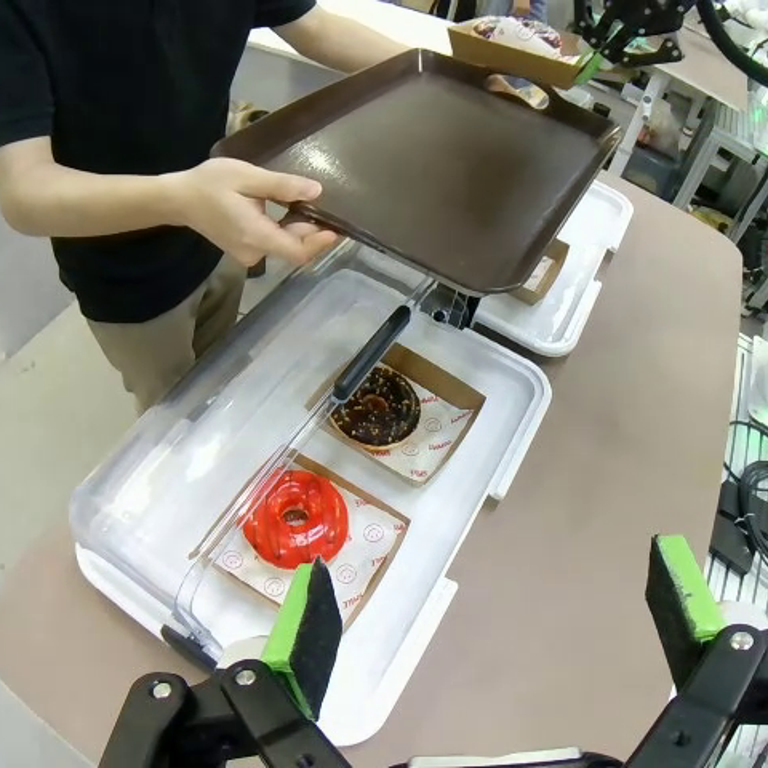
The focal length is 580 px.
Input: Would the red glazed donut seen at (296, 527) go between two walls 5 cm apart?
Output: no
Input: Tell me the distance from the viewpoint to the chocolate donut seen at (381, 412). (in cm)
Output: 57.2 cm
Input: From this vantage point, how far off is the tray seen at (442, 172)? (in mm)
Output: 534 mm
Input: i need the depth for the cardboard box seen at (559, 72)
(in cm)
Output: 48.0 cm
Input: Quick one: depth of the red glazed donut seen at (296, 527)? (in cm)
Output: 47.6 cm
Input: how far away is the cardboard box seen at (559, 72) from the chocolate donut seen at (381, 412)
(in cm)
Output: 37.4 cm
